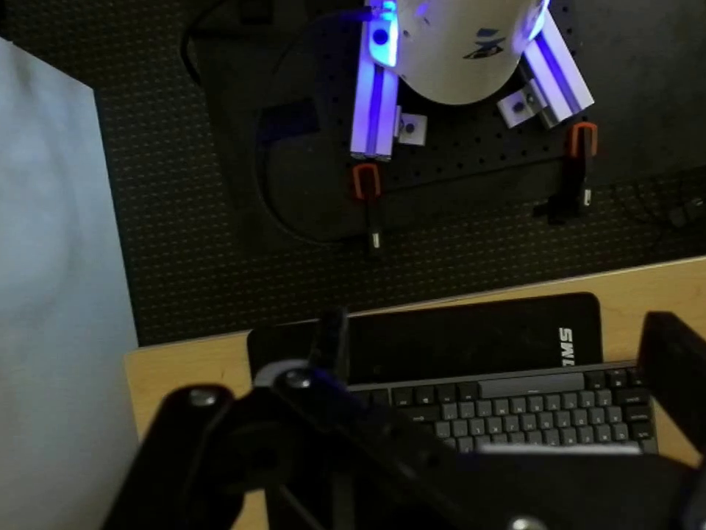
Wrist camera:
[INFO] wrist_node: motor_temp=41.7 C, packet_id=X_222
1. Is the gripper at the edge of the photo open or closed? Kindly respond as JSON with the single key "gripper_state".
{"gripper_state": "open"}
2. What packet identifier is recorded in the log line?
X_222
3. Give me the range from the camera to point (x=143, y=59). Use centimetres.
approx. 146.6 centimetres
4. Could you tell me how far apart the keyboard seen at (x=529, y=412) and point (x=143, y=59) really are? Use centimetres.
approx. 134.6 centimetres
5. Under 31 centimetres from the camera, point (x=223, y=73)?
no
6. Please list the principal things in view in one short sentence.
The view contains a keyboard, a black mat, a wooden surface, metal rails, orange and black clamps, a white rounded object and dark gripper parts.
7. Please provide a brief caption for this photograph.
Overhead view of a robot workspace
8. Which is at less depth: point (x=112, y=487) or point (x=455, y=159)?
point (x=455, y=159)
